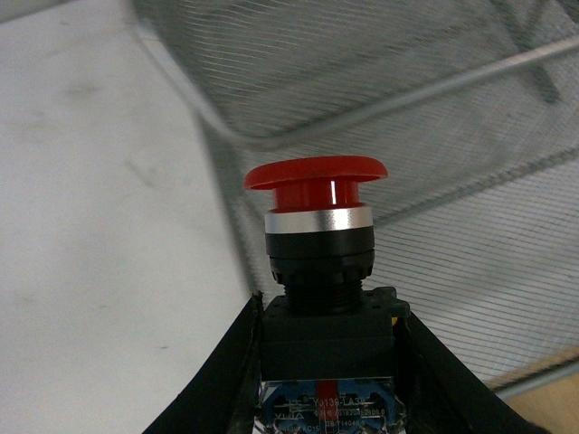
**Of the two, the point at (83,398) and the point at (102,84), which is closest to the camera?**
The point at (83,398).

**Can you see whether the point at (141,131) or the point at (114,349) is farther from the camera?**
The point at (141,131).

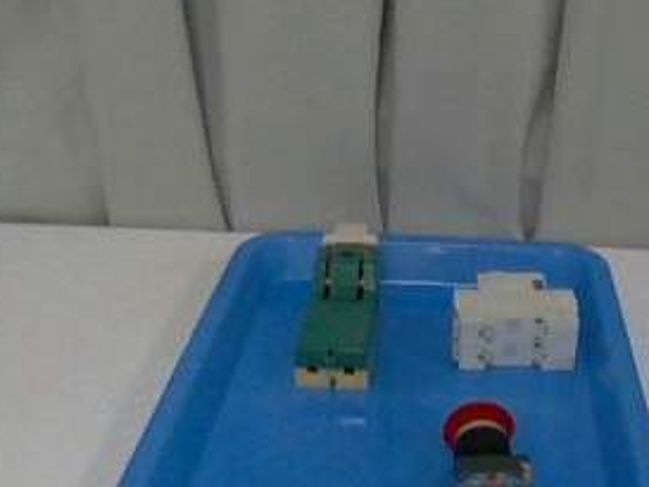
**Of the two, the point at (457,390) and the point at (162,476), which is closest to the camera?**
The point at (162,476).

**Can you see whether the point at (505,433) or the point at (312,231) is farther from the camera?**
The point at (312,231).

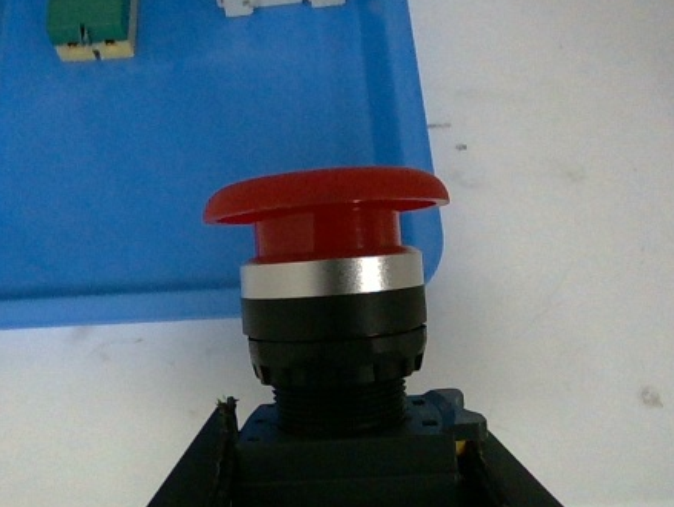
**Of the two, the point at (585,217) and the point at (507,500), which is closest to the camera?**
The point at (507,500).

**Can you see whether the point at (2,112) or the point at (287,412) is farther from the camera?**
The point at (2,112).

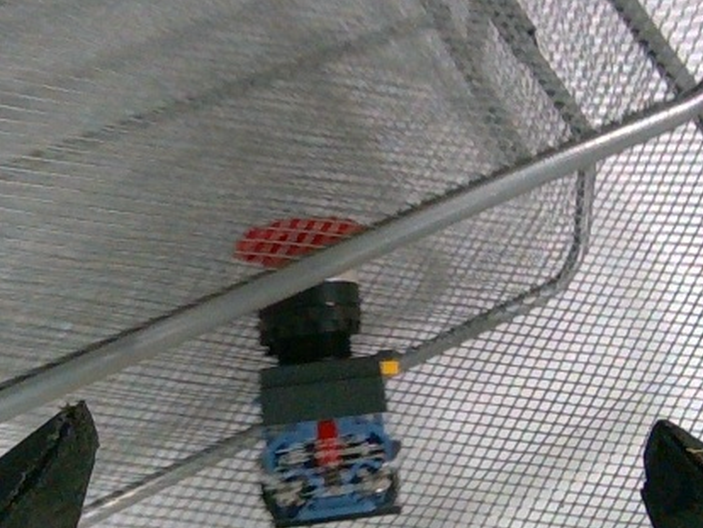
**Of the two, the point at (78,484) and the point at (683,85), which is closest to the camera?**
The point at (78,484).

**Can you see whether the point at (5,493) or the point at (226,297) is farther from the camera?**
The point at (226,297).

